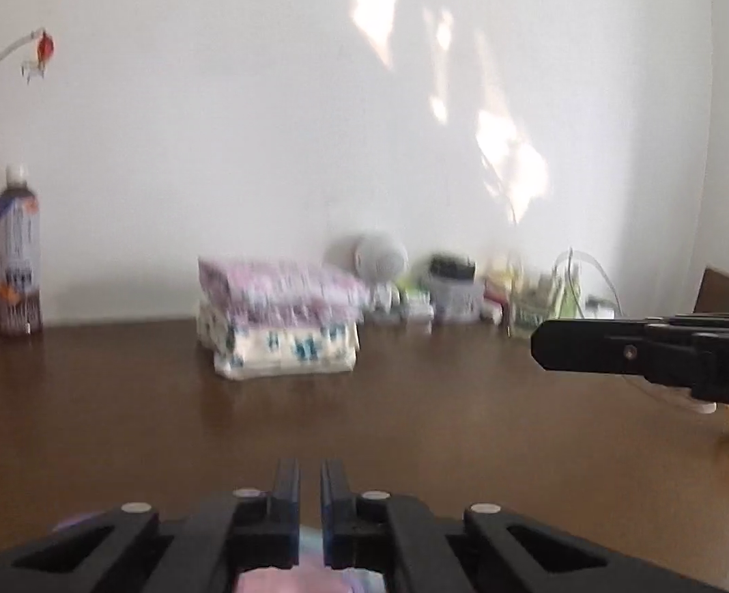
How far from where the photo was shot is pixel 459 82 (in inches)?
33.22

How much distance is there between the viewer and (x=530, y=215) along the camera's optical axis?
1.018 meters

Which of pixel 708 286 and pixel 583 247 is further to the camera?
pixel 708 286

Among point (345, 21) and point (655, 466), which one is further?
point (345, 21)

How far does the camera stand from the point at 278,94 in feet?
2.279

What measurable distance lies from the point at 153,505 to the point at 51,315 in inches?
17.06

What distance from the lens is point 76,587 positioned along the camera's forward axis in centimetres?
5.4

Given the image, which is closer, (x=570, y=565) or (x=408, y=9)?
(x=570, y=565)

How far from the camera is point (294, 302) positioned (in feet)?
1.806

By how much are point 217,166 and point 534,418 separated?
527 millimetres

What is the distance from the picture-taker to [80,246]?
0.606m

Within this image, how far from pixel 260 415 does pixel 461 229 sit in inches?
23.79

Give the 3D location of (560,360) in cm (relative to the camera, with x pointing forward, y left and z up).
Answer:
(20.8, -8.6, -2.6)

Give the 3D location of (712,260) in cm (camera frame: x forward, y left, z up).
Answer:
(141.2, -117.3, 15.3)

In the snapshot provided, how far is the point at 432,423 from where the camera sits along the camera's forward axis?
1.598 feet

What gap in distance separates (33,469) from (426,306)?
65.1 cm

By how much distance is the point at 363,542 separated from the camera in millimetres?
97

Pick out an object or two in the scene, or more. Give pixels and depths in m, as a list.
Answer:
- brown bench [105,391]: 0.441 m
